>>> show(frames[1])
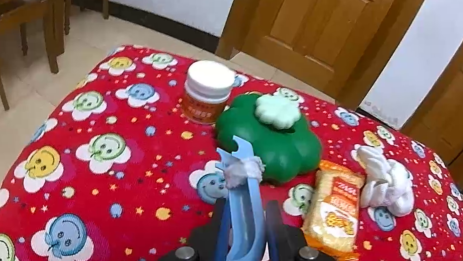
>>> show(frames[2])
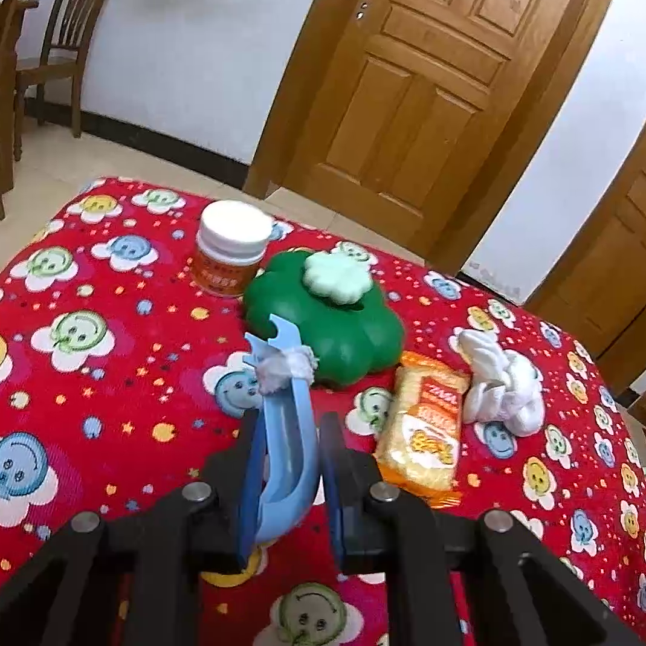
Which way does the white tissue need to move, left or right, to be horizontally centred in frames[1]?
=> left
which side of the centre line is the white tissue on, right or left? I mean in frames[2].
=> right
